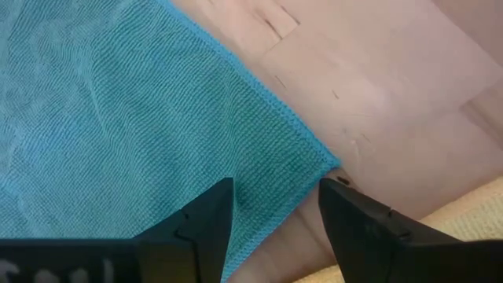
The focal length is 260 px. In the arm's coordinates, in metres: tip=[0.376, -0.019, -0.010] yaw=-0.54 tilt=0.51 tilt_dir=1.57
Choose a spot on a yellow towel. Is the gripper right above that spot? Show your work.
Yellow towel: pixel (468, 219)
Spot straight below the gripper: (278, 186)
Gap right in the image ~ 0.070 m
Gap up in the image ~ -0.010 m
Image right, in the arm's axes = (cos(yaw), sin(yaw)) = (cos(-0.54), sin(-0.54)) = (0.858, -0.514)
Image up, in the arm's axes = (-sin(yaw), cos(yaw)) = (0.514, 0.858)
Move = gap right * image right + gap up * image up = 0.070 * (0.858, -0.514) + (-0.010) * (0.514, 0.858) = (0.055, -0.045) m
Goal = tip + move = (0.376, -0.019) + (0.055, -0.045) = (0.431, -0.064) m
Distance to move = sqrt(0.055**2 + (-0.045)**2) = 0.071 m
Lined up (within 0.02 m)? 0.071 >= 0.02, so no
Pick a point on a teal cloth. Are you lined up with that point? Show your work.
Teal cloth: pixel (140, 117)
Spot straight below the gripper: (278, 186)
Gap right in the image ~ -0.071 m
Gap up in the image ~ 0.033 m
Image right, in the arm's axes = (cos(yaw), sin(yaw)) = (cos(-0.54), sin(-0.54)) = (0.858, -0.514)
Image up, in the arm's axes = (-sin(yaw), cos(yaw)) = (0.514, 0.858)
Move = gap right * image right + gap up * image up = -0.071 * (0.858, -0.514) + 0.033 * (0.514, 0.858) = (-0.044, 0.065) m
Goal = tip + move = (0.376, -0.019) + (-0.044, 0.065) = (0.332, 0.046) m
Distance to move = sqrt((-0.044)**2 + 0.065**2) = 0.078 m
Lined up (within 0.02 m)? 0.078 >= 0.02, so no
